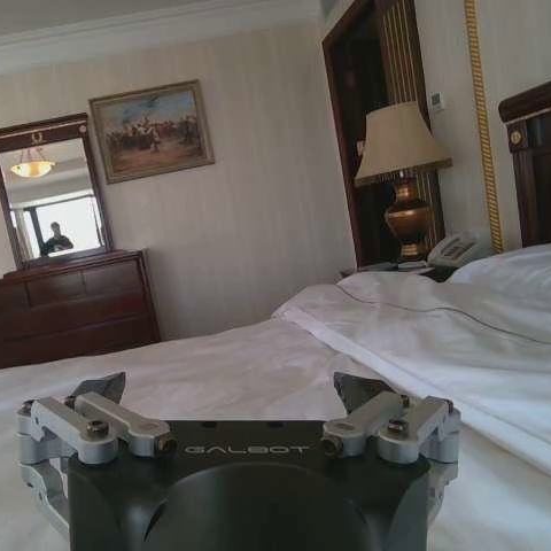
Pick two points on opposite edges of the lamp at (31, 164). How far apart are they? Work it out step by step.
Real size ≈ 20.9 cm
Opposite edges: (20, 154), (42, 175)
Size in the image = √((42 − 20)² + (175 − 154)²) = 30 px
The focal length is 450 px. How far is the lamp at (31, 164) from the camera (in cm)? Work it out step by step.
Depth = focal length × real size ÷ size in the image = 450 × 20.9 ÷ 30 = 313.5 cm
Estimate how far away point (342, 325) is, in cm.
105.6
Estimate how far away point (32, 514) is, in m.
0.585
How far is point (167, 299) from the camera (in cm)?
334.7
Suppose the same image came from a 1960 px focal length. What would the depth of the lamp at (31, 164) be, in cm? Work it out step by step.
Depth = focal length × real size ÷ size in the image = 1960 × 20.9 ÷ 30 = 1365.5 cm
